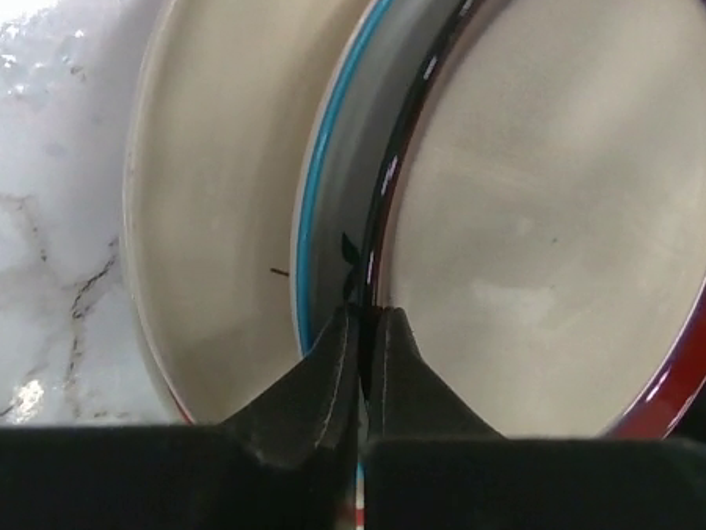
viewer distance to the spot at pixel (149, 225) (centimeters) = 13.0
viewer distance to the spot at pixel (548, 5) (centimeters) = 15.6
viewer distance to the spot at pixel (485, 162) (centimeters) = 16.3
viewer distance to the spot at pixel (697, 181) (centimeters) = 21.6
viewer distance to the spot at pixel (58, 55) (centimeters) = 16.6
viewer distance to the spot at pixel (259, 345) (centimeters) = 15.6
